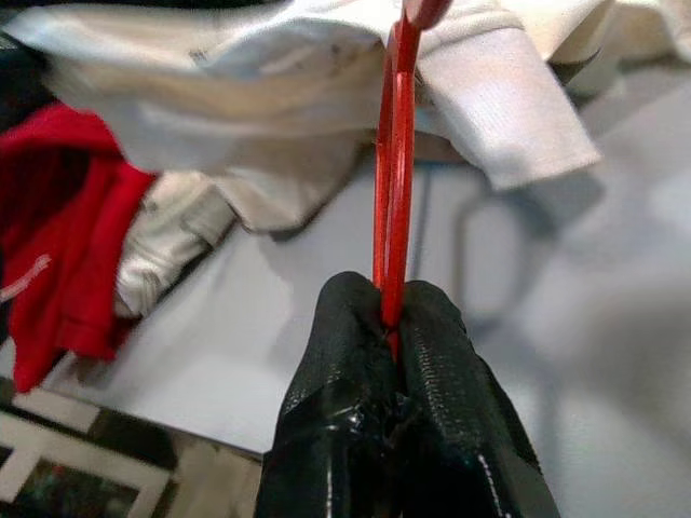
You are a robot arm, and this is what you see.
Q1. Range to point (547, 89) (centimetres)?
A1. Approx. 15.1 centimetres.

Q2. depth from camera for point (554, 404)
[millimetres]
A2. Approx. 131 millimetres.

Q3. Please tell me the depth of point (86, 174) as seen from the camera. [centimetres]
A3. Approx. 47.1 centimetres.

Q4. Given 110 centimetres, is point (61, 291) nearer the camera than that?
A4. Yes.

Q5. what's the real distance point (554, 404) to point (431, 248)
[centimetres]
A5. Approx. 9.0 centimetres.

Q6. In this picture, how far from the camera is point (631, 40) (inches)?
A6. Approx. 6.8 inches.

